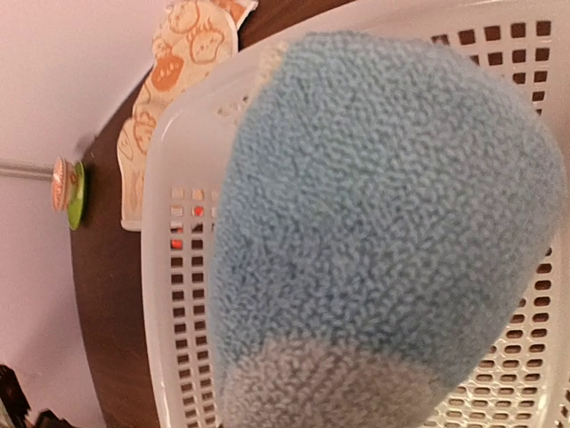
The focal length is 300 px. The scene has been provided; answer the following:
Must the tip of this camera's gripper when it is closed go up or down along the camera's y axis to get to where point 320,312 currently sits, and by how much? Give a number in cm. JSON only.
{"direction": "up", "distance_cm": 3.5}

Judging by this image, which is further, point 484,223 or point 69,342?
point 69,342

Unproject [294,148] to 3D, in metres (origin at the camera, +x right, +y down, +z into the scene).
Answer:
(0.001, -0.013, 0.061)

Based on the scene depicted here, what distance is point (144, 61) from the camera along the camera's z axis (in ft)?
1.361

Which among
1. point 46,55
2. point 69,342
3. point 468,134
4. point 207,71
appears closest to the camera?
point 468,134

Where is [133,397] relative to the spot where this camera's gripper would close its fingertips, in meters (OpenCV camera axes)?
(-0.270, 0.263, 0.311)

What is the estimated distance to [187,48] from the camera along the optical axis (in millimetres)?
302

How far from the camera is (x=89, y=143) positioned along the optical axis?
1.946 feet

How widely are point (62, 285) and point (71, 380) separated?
0.244 meters

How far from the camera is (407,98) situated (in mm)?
54

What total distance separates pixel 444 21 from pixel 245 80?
0.095m

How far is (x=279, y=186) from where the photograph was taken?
0.202ft

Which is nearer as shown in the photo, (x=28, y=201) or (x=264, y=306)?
(x=264, y=306)

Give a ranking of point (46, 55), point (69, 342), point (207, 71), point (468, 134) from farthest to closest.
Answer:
point (69, 342) > point (46, 55) > point (207, 71) > point (468, 134)

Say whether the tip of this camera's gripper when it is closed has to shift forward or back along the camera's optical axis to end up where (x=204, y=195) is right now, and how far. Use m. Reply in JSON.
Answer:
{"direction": "forward", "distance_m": 0.095}

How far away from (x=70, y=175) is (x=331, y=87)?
631 mm

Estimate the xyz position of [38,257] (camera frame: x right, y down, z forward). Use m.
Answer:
(-0.631, 0.113, 0.572)

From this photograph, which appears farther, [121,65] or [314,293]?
[121,65]

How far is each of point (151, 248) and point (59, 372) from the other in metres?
0.704

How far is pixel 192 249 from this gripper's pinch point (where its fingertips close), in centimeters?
11.0

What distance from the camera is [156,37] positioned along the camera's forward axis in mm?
349

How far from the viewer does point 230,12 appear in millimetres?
279

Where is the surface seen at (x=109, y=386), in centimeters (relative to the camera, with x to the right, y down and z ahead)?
(-36.4, 35.3, 46.6)

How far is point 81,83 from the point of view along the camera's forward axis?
410 millimetres

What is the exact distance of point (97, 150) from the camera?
51.5 cm

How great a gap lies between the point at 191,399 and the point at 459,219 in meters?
0.193
